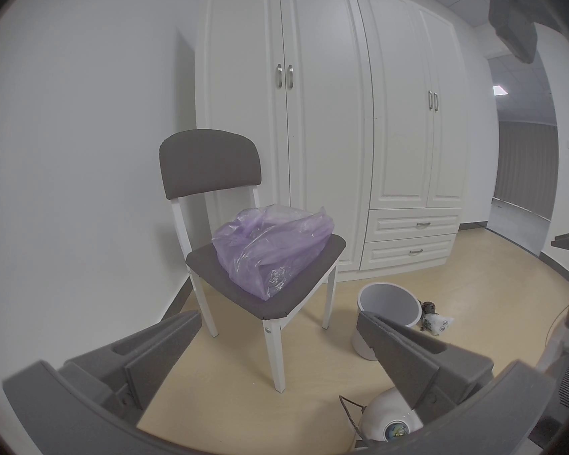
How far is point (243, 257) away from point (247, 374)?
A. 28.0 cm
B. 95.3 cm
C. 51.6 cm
C. 51.6 cm
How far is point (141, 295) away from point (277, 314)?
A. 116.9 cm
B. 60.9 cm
B. 60.9 cm
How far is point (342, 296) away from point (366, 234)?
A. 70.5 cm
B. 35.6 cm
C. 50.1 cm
B. 35.6 cm
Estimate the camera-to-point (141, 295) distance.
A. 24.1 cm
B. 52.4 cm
B. 52.4 cm
